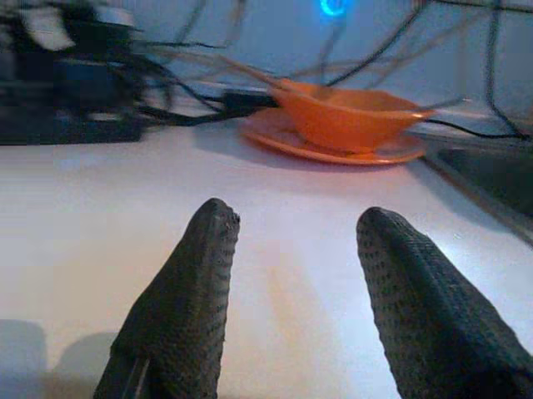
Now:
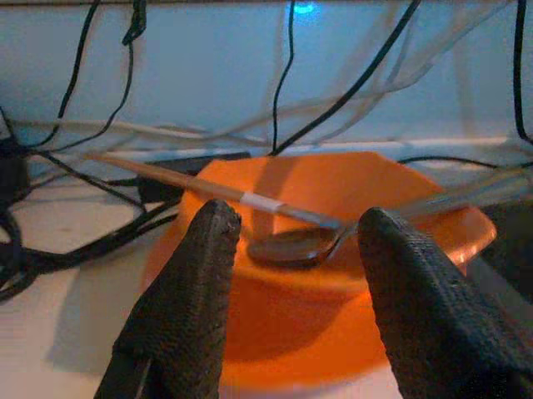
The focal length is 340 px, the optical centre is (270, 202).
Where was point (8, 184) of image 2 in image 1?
[143, 80]
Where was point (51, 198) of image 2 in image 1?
[163, 98]
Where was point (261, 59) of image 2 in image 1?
[322, 27]
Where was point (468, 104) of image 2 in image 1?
[463, 84]
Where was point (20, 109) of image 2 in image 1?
[154, 35]
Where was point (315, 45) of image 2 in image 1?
[361, 23]
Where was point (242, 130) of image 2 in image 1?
[301, 75]
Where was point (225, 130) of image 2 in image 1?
[287, 73]
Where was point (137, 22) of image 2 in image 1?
out of view
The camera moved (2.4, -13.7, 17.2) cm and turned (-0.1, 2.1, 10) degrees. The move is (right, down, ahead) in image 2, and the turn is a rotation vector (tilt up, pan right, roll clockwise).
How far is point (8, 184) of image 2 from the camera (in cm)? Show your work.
In image 1: (143, 80)
Lens distortion: small
With the camera's turn undone = (143, 80) rotated by (0.1, -2.1, -10) degrees = (109, 103)
Disparity in x = 109 - 8 = 101 px
Pixels from centre = 109 - 270 = -161 px
Depth = (focal length × move right - pixels from centre × move ahead) / disparity = (340 × 2.4 - (-161) × 17.2) / 101 = (816 - (-2769.2)) / 101 = 3585.2 / 101 = 35.5 cm
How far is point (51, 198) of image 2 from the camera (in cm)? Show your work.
In image 1: (163, 98)
Lens distortion: small
With the camera's turn undone = (163, 98) rotated by (0.1, -2.1, -10) degrees = (132, 118)
Disparity in x = 132 - 51 = 81 px
Pixels from centre = 132 - 270 = -138 px
Depth = (focal length × move right - pixels from centre × move ahead) / disparity = (340 × 2.4 - (-138) × 17.2) / 81 = (816 - (-2373.6)) / 81 = 3189.6 / 81 = 39.4 cm
